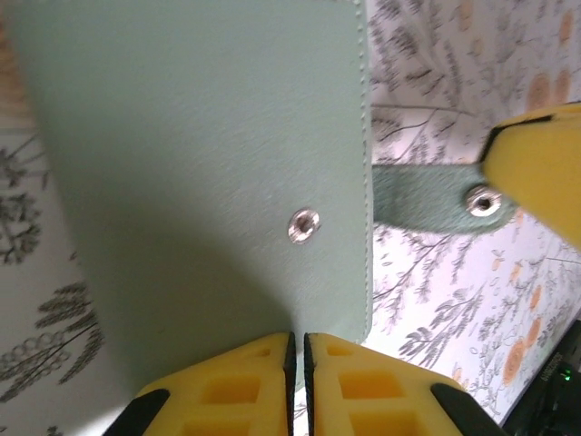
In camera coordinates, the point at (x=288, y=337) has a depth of 85 millimetres.
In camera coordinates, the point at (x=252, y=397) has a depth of 69 millimetres.
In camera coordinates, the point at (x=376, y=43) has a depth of 121 millimetres.
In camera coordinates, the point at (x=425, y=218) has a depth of 109 millimetres.
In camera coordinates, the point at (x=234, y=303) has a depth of 83 millimetres.
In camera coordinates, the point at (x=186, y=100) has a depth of 66 millimetres.
